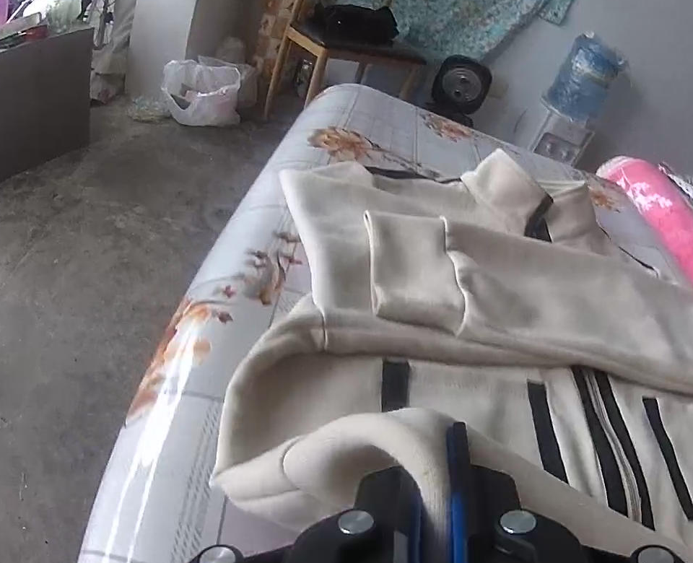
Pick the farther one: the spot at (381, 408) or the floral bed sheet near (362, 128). The floral bed sheet near (362, 128).
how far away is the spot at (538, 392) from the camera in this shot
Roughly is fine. 0.28 metres.
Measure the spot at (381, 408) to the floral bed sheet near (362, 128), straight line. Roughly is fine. 0.41 metres.
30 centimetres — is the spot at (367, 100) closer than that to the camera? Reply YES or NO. NO.
